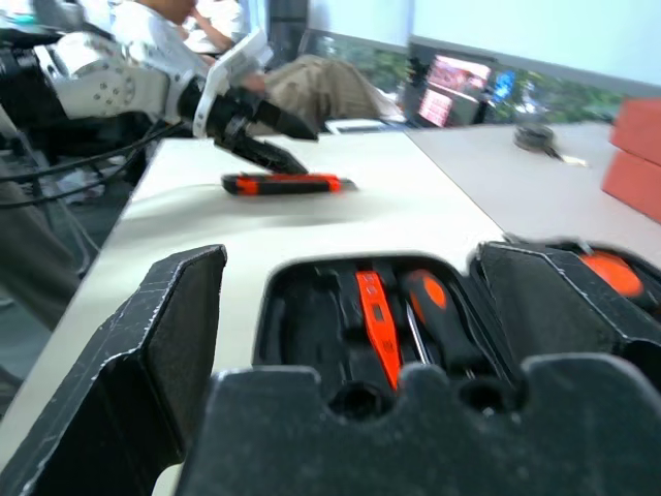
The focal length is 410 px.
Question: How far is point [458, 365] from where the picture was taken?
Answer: About 0.234 meters.

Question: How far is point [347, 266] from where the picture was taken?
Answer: About 0.309 meters.

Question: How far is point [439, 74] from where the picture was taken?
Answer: About 1.076 meters.

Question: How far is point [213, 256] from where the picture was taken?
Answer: About 0.093 meters.

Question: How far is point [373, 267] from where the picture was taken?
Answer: About 0.311 meters.

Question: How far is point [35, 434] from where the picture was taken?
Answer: About 0.051 meters.

